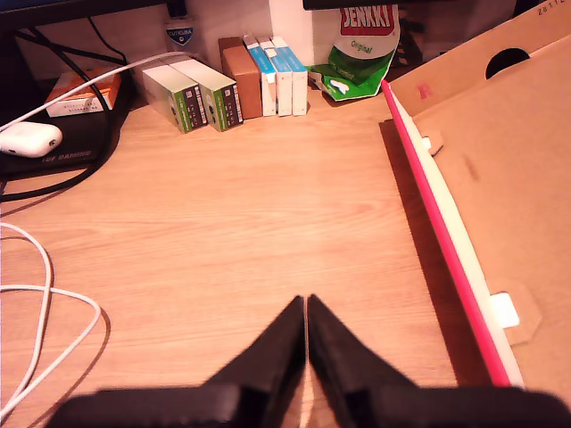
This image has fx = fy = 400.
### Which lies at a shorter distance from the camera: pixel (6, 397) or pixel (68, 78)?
pixel (6, 397)

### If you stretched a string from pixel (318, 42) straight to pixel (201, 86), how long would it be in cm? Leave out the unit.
21.0

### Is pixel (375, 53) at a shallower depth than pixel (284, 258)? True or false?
False

